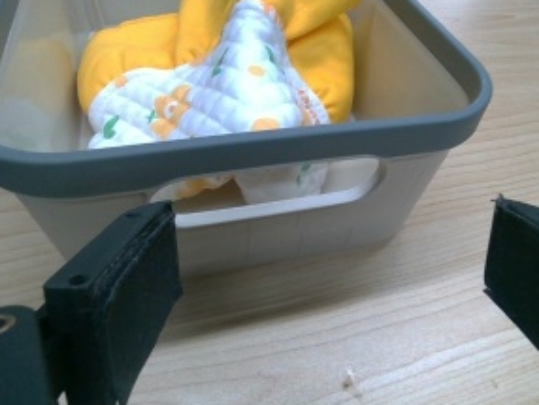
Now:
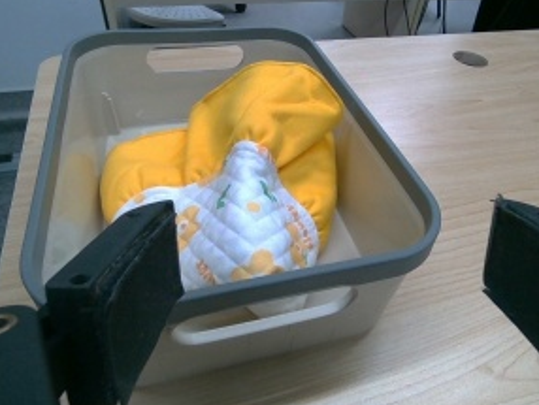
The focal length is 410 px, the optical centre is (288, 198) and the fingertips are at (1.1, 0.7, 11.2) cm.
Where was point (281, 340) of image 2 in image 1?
[288, 239]
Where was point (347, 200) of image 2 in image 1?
[365, 100]
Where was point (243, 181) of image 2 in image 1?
[244, 42]
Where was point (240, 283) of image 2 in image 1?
[239, 136]
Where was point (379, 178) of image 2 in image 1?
[408, 59]
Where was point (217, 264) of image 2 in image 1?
[210, 133]
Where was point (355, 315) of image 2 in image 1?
[377, 213]
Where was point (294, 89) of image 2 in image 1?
out of view
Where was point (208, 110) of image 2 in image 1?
out of view
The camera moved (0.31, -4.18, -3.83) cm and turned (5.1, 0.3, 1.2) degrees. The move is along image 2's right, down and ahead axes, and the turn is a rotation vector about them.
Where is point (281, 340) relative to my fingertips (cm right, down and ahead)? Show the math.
Same point in image 1: (288, 239)
Lens distortion: small
Without the rotation = (288, 239) rotated by (-5.1, -0.3, -1.2) degrees = (287, 276)
Shift in y = 276 - 340 = -64 px
Pixels from centre = 276 - 198 = 78 px
Depth = (focal length × move down - pixels from centre × move ahead) / shift = (410 × (-4.18) - 78 × (-3.83)) / (-64) = (-1713.8 - (-298.74)) / (-64) = -1415.06 / (-64) = 22.1 cm
Right of the camera = (x - centre x) × depth / focal length = (281 - 288) × 22.1 / 410 = -0.4 cm
Down from the camera = (y - centre y) × depth / focal length = (340 - 198) × 22.1 / 410 = 7.7 cm
Offset = (right, down, depth) - fingertips = (-0.4, 7.7, 22.1) - (1.1, 0.7, 11.2) = (-1.5, 7.0, 10.9) cm
Between the fingers? no
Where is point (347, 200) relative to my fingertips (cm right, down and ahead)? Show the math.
Same point in image 1: (365, 100)
Lens distortion: small
Without the rotation = (365, 100) rotated by (-5.1, -0.3, -1.2) degrees = (360, 136)
Shift in y = 136 - 200 = -64 px
Pixels from centre = 136 - 198 = -62 px
Depth = (focal length × move down - pixels from centre × move ahead) / shift = (410 × (-4.18) - (-62) × (-3.83)) / (-64) = (-1713.8 - 237.46) / (-64) = -1951.26 / (-64) = 30.5 cm
Right of the camera = (x - centre x) × depth / focal length = (347 - 288) × 30.5 / 410 = 4.4 cm
Down from the camera = (y - centre y) × depth / focal length = (200 - 198) × 30.5 / 410 = 0.1 cm
Offset = (right, down, depth) - fingertips = (4.4, 0.1, 30.5) - (1.1, 0.7, 11.2) = (3.3, -0.6, 19.3) cm
Between the fingers? no
